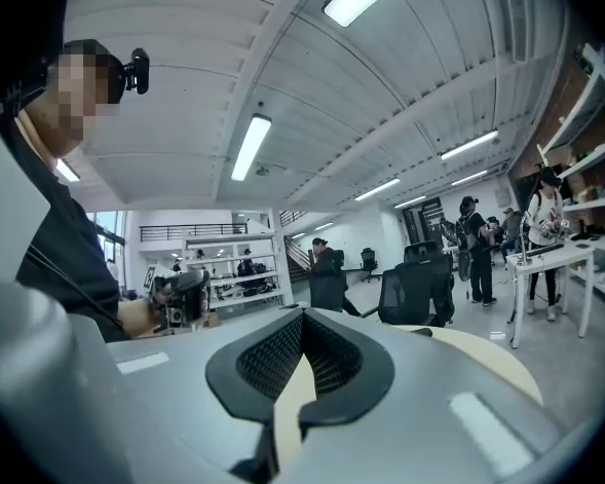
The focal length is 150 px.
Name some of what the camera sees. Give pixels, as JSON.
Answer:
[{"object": "tabletop", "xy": [487, 363]}]

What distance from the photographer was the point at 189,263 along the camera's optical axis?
7.694ft

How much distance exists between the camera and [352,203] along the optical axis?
5.076 meters

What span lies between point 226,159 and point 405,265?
8.615 ft

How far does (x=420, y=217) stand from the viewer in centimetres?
473.5

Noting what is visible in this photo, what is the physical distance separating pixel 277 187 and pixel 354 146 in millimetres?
1898

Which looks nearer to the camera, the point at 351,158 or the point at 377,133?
the point at 377,133

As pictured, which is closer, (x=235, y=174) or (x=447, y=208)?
(x=235, y=174)

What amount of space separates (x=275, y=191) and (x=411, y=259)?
3227 millimetres

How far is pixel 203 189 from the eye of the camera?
2.795 metres

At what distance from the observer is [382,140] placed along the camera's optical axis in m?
1.940

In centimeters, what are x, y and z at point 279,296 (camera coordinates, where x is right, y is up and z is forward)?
(-55.1, -133.5, 367.9)

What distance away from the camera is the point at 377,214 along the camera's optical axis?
188.17 inches

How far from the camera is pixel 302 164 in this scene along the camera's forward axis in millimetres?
2692

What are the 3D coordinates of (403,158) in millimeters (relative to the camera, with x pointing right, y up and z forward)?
(2200, 1795, 2754)

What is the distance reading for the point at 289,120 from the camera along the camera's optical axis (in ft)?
5.323

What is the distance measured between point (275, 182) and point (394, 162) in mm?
2716

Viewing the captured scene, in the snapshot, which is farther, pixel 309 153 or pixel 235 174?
pixel 309 153
